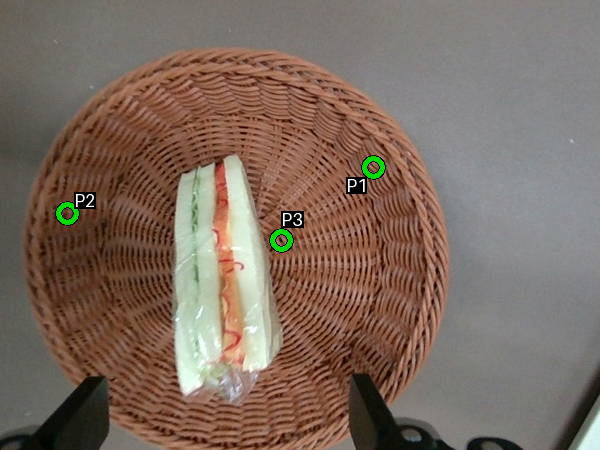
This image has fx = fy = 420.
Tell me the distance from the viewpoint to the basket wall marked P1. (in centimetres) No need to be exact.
29

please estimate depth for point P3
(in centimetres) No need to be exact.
32

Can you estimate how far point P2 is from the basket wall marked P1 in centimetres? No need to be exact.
22

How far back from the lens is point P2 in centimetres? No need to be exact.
29

